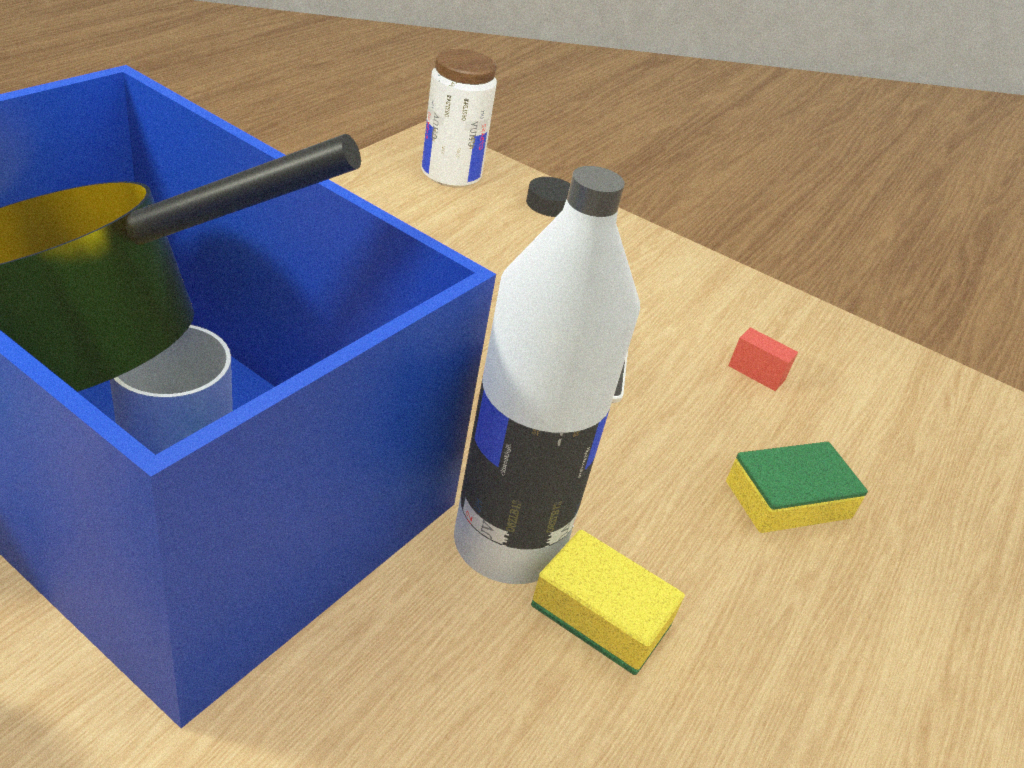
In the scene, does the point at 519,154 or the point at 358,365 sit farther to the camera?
the point at 519,154

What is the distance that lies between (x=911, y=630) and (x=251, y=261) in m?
0.592

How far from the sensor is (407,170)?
1.149m

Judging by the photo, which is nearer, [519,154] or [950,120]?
[519,154]

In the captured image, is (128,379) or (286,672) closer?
(286,672)

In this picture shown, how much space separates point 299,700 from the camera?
59.0 centimetres

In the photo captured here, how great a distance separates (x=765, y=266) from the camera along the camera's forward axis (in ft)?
8.139

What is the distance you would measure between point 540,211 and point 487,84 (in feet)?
0.519

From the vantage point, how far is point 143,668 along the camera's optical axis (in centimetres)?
55.6

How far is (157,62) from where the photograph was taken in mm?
2827

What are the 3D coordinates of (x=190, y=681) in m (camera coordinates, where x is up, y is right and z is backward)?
(-0.174, -0.188, -0.545)

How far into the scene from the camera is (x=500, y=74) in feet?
10.489

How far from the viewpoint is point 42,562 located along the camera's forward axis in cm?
58.5

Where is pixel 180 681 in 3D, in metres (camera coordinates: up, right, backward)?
(-0.171, -0.191, -0.536)

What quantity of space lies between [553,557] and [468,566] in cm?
6.4

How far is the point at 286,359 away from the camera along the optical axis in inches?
30.52

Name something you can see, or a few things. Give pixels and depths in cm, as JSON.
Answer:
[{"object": "jar", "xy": [458, 117], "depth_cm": 107.1}, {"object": "cap", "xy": [547, 195], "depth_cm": 111.2}]

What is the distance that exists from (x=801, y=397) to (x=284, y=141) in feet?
6.592
